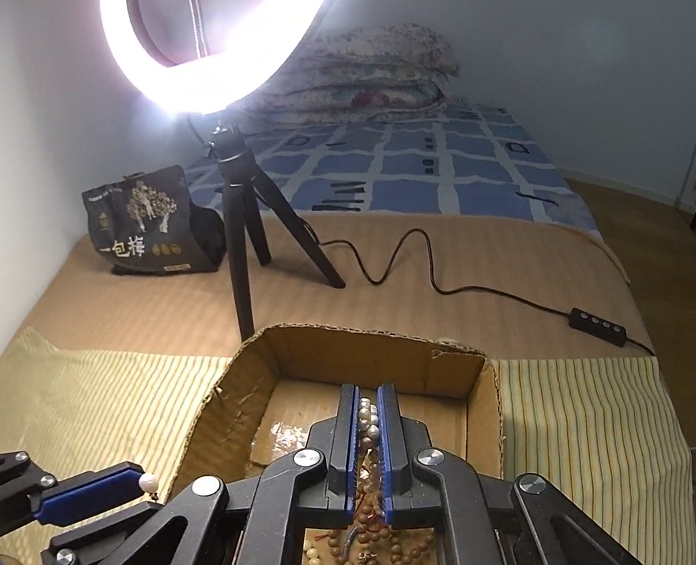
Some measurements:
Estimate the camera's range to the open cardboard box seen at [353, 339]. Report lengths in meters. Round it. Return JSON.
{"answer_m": 0.22}
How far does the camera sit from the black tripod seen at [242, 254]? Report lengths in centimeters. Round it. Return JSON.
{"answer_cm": 28}
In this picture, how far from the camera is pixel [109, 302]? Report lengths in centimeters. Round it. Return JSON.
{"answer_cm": 39}
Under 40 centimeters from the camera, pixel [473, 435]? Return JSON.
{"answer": true}
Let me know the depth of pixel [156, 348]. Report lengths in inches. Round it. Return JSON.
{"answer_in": 12}
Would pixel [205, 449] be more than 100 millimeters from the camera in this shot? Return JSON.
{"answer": true}
